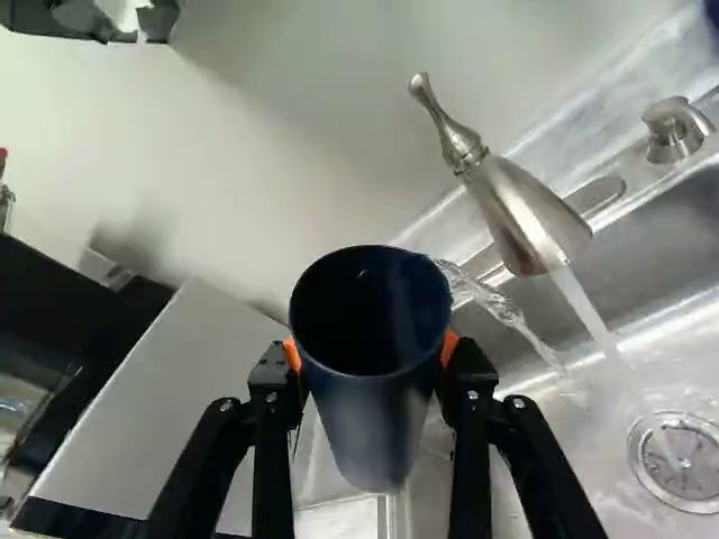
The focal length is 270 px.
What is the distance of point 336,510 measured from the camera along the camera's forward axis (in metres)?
0.368

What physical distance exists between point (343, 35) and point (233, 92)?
0.565 feet

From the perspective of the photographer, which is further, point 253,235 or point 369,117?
point 253,235

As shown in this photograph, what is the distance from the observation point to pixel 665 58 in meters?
0.324

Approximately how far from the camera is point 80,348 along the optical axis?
353 millimetres

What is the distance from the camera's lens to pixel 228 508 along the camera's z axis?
351mm

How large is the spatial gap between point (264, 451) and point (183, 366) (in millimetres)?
399

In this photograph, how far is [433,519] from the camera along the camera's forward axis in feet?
1.038

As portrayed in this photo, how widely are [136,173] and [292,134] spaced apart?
0.941ft

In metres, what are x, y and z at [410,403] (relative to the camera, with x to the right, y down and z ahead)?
(0.017, 0.054, 0.116)

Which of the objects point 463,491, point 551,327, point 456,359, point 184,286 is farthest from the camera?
point 184,286

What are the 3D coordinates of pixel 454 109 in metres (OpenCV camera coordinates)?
(0.122, -0.248, 0.391)

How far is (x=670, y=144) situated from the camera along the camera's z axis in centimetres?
30.6

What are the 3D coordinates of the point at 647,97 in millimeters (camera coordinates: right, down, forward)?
(375, -247, 349)

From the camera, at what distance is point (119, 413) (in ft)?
1.071

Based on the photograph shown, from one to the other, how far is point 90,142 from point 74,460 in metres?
0.464

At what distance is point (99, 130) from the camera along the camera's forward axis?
411 millimetres

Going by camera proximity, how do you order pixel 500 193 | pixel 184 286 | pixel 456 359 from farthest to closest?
pixel 184 286 → pixel 500 193 → pixel 456 359

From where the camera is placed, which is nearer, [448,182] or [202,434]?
[202,434]

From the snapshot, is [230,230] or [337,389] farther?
[230,230]

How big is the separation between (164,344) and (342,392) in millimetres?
429

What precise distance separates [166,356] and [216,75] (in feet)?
1.341

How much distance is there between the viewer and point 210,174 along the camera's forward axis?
45.3cm
